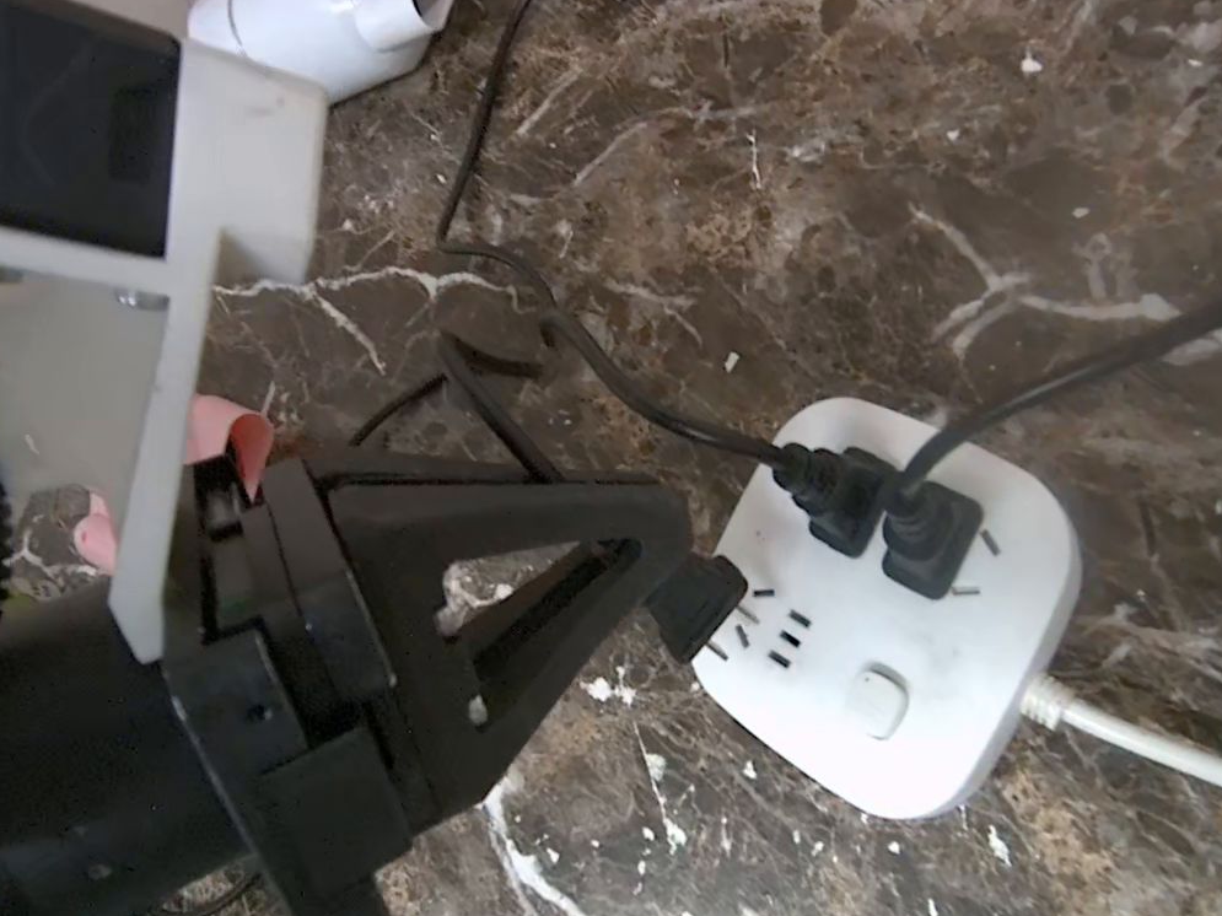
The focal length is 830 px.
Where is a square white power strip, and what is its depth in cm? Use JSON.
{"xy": [872, 678], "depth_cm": 22.4}
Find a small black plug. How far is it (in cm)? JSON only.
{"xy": [692, 602], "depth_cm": 21.3}
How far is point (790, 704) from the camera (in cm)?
23.6
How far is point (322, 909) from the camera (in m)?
0.14
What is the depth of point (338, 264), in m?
0.45
